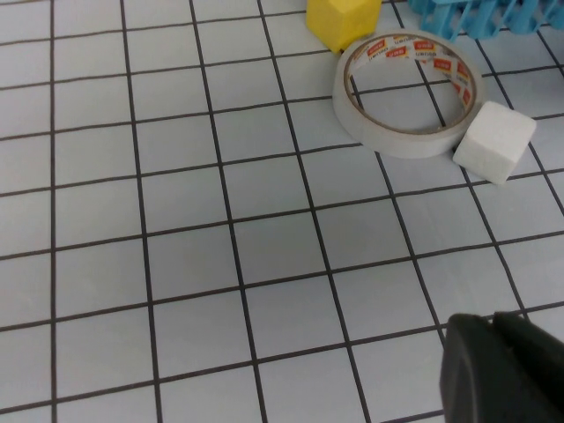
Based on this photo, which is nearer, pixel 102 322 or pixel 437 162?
pixel 102 322

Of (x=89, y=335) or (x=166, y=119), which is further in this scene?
(x=166, y=119)

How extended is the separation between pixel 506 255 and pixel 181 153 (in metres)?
0.20

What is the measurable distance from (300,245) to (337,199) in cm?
3.9

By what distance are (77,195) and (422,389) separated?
222mm

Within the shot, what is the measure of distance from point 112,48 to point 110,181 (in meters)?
0.11

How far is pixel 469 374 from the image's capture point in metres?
0.09

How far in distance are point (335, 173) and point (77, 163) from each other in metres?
0.16

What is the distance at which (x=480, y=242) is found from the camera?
0.32 metres

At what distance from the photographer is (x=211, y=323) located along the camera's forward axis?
285 mm

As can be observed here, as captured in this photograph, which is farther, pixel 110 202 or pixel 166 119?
pixel 166 119

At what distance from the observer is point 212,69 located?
1.227 ft

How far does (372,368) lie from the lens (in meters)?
0.28

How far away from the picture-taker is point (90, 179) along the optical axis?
0.33 metres

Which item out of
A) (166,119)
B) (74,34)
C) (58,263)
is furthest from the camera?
(74,34)

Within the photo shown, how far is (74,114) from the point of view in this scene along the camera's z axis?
35.0 cm

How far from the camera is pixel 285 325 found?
0.939 feet

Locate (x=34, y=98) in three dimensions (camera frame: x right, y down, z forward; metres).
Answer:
(-0.164, -0.079, 0.355)

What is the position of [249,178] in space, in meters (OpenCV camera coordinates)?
(-0.022, -0.024, 0.331)

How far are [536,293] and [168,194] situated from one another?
0.22 m

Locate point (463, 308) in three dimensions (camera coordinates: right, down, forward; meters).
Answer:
(0.097, 0.050, 0.295)

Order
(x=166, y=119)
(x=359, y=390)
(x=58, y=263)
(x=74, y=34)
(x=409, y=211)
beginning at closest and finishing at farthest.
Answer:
(x=359, y=390) → (x=58, y=263) → (x=409, y=211) → (x=166, y=119) → (x=74, y=34)

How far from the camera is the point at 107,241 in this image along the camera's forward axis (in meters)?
0.31
